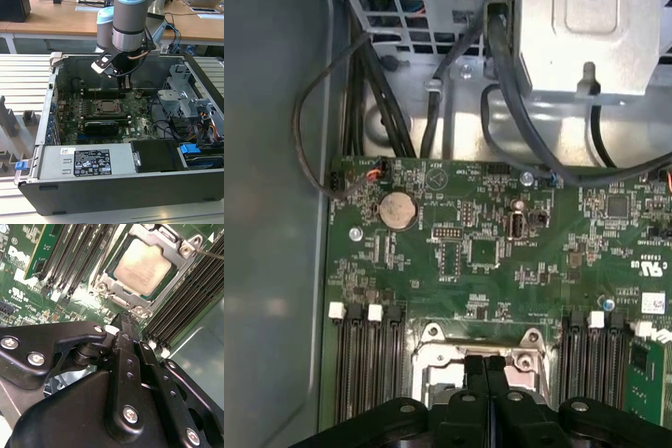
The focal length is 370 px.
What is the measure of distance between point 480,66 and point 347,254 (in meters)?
0.135

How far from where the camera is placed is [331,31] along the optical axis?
0.207 m

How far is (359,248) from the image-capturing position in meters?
0.211

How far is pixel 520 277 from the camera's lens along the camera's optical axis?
0.673 feet

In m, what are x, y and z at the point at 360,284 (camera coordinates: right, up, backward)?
(-0.049, -0.034, -0.210)

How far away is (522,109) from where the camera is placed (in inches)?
5.70

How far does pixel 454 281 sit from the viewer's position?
0.680 ft

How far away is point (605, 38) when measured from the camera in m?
0.125

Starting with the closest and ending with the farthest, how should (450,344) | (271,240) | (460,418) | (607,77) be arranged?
(460,418) < (607,77) < (271,240) < (450,344)

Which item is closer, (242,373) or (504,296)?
(242,373)

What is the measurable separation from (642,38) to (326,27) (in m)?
0.160

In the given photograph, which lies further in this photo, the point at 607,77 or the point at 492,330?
the point at 492,330

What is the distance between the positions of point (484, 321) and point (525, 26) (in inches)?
5.75

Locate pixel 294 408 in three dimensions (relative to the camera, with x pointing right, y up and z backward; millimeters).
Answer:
(-76, -92, -185)

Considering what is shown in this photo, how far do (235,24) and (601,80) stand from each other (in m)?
0.126

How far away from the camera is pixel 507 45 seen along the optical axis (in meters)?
0.139

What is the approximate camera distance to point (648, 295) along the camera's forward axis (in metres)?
0.200

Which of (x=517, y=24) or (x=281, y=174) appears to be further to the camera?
(x=281, y=174)

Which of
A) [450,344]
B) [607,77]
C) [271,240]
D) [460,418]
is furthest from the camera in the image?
[450,344]

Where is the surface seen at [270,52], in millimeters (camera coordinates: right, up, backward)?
(-71, 69, -152)

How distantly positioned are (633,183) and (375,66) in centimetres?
16.3

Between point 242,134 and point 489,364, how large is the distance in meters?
0.125

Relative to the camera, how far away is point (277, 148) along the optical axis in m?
0.160
